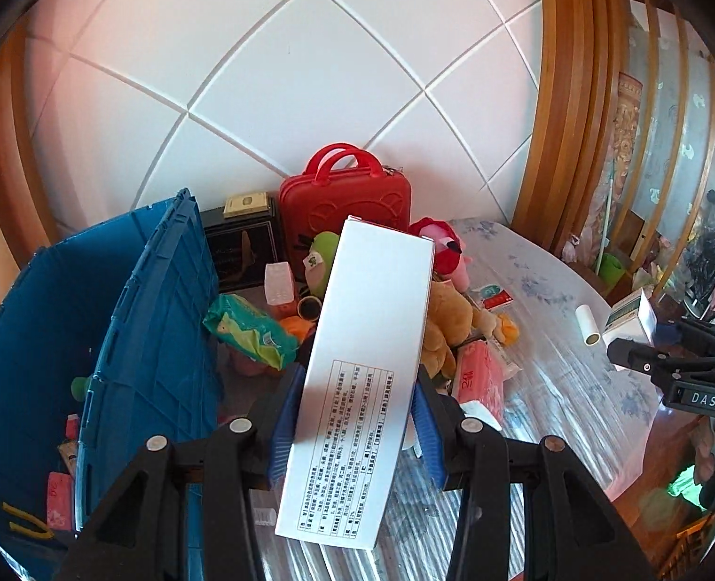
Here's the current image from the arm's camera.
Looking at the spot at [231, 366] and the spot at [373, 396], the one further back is the spot at [231, 366].
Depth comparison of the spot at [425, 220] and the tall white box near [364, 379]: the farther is the spot at [425, 220].
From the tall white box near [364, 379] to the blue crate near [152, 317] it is 22.7 cm.
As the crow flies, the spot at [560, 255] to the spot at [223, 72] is 142.9 cm.
